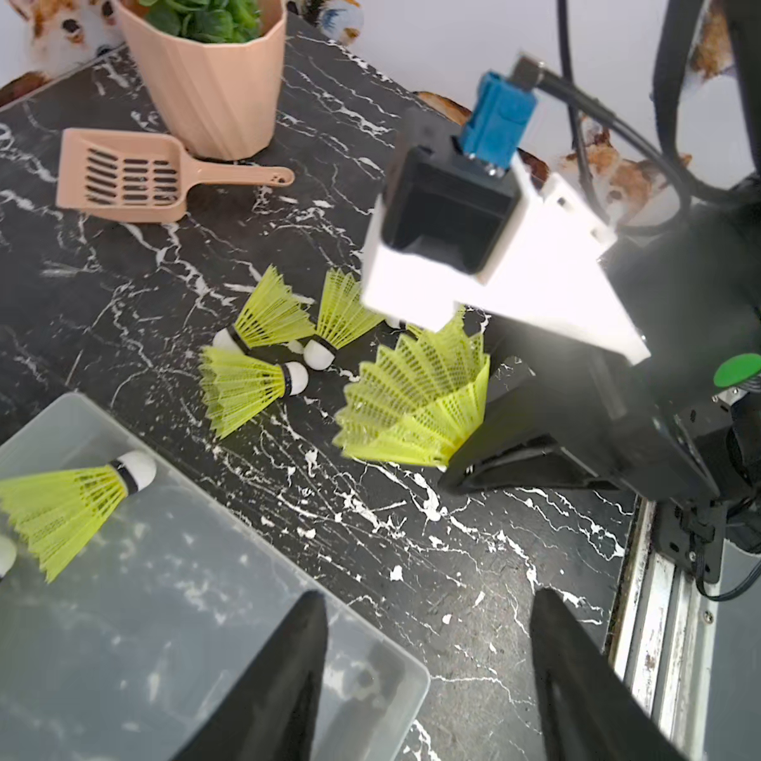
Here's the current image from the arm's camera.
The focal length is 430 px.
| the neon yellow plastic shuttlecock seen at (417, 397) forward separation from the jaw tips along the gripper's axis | 9.4 centimetres |
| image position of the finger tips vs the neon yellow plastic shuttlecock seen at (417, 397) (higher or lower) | lower |
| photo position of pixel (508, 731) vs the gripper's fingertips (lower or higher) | lower |
